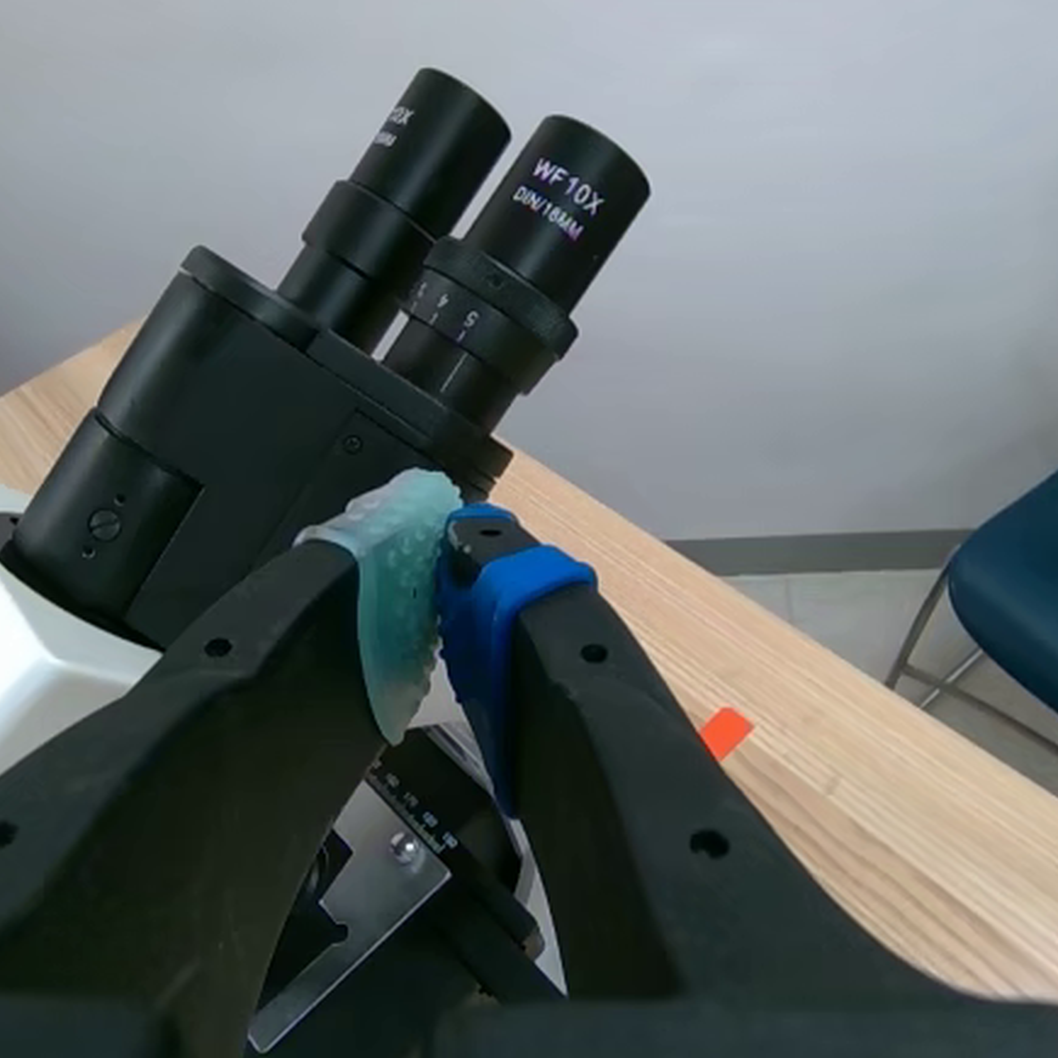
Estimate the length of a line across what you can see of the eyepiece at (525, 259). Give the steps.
Physical span ≈ 6.1 cm
Edges: (435, 395), (607, 138)
Apparent span = √((607 − 435)² + (395 − 138)²) = 309 px
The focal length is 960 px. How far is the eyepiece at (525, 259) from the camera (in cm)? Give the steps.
Depth = focal length × physical span / apparent span = 960 × 6.1 / 309 = 19.0 cm
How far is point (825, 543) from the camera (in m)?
1.415
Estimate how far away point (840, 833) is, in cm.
45.5
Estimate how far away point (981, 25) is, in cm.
87.3
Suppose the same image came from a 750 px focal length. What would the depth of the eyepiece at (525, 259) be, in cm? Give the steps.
Depth = focal length × physical span / apparent span = 750 × 6.1 / 309 = 14.8 cm
